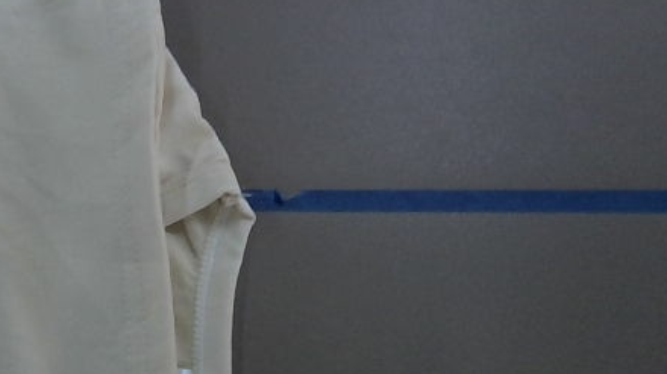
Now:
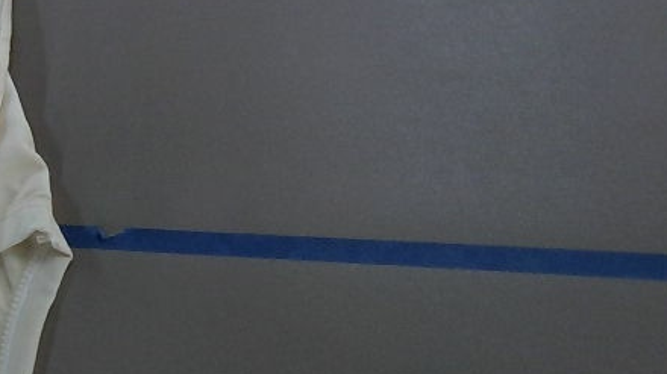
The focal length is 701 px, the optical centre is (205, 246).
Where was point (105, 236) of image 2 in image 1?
[284, 199]
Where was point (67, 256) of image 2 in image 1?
[250, 219]
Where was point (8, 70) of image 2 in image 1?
[165, 40]
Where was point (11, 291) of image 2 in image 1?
[196, 256]
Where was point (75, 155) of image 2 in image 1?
[244, 122]
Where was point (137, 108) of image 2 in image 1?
[302, 75]
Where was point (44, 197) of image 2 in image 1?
[225, 162]
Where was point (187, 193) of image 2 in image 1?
[365, 155]
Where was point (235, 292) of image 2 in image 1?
[428, 250]
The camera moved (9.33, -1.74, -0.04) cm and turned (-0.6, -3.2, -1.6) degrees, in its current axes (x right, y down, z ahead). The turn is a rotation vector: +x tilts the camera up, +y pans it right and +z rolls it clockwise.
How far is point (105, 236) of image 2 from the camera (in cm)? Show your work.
Match in image 1: (284, 199)
Lens distortion: small
Without the rotation = (284, 199) rotated by (0.6, 3.2, 1.6) degrees = (325, 194)
Shift in x = 325 - 105 = 220 px
Pixels from centre = 325 - 205 = 120 px
Depth = (focal length · move right - pixels from centre · move ahead) / shift = (701 · 9.33 - 120 · (-0.04)) / 220 = (6540.33 - (-4.8)) / 220 = 6545.13 / 220 = 29.8 cm
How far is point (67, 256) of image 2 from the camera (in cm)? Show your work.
Match in image 1: (250, 219)
Lens distortion: small
Without the rotation = (250, 219) rotated by (0.6, 3.2, 1.6) degrees = (290, 213)
Shift in x = 290 - 67 = 223 px
Pixels from centre = 290 - 205 = 85 px
Depth = (focal length · move right - pixels from centre · move ahead) / shift = (701 · 9.33 - 85 · (-0.04)) / 223 = (6540.33 - (-3.4)) / 223 = 6543.73 / 223 = 29.3 cm
